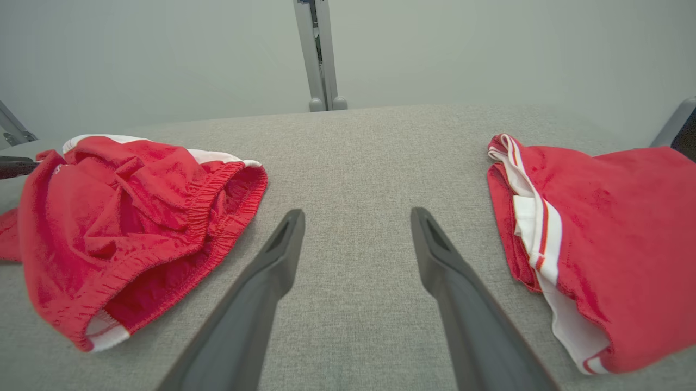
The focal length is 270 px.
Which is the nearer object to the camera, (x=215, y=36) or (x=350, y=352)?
(x=350, y=352)

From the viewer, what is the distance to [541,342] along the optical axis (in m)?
0.17

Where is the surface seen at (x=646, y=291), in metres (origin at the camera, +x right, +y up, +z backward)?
(0.179, -0.059, -0.151)

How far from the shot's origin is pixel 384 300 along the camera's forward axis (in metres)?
0.19

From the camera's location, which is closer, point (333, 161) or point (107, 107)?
point (333, 161)

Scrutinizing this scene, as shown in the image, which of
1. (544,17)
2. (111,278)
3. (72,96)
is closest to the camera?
(111,278)

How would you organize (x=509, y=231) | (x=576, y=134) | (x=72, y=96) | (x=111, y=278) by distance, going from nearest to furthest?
(x=111, y=278)
(x=509, y=231)
(x=576, y=134)
(x=72, y=96)

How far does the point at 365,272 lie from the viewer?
8.13 inches

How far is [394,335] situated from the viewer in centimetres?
17.5

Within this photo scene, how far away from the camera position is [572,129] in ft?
1.15

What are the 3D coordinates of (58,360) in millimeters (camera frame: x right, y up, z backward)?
(-206, -119, -175)

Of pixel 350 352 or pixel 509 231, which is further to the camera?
pixel 509 231

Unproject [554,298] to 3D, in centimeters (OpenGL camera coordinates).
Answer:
(13.4, -6.8, -17.0)

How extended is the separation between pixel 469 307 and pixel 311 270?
6.17 inches

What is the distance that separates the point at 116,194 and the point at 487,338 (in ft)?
0.91

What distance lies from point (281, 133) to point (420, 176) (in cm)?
20.5

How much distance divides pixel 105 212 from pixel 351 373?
0.22 meters

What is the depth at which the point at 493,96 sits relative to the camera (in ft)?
2.40

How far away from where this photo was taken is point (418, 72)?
0.71m

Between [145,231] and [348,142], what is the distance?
229 millimetres

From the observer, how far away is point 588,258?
0.564 feet

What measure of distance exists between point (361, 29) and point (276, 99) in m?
0.30

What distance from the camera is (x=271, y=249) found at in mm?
89
